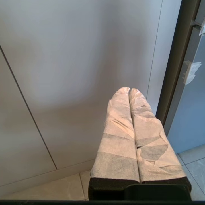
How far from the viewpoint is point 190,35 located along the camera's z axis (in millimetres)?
595

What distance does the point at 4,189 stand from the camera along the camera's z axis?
2.917ft

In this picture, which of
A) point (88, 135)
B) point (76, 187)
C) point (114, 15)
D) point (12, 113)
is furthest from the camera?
point (76, 187)

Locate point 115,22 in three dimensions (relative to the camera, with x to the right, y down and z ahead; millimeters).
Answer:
(36, -223, 519)

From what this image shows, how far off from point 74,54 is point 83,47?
0.110ft

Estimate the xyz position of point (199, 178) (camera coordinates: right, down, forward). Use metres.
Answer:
(0.542, 0.426, 0.997)

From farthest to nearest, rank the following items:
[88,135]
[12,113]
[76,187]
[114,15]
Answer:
[76,187], [88,135], [12,113], [114,15]

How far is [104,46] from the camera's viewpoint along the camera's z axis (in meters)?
0.559

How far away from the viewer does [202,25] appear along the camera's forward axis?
52.7cm

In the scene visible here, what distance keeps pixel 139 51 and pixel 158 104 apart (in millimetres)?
356

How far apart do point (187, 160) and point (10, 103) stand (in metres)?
0.996

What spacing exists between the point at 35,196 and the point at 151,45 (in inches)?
35.95

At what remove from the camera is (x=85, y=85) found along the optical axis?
0.629 m

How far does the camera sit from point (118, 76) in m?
0.651

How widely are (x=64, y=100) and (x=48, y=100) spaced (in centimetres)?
5.4

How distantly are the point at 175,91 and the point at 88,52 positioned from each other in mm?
400

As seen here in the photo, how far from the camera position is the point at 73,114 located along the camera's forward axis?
705mm

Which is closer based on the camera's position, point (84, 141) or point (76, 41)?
point (76, 41)

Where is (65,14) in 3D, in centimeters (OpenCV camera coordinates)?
(-9.2, -21.8, 46.6)

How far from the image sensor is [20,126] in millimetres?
656

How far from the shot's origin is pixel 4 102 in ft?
1.876

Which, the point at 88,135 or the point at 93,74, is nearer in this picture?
the point at 93,74

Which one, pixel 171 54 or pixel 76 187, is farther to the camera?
pixel 76 187
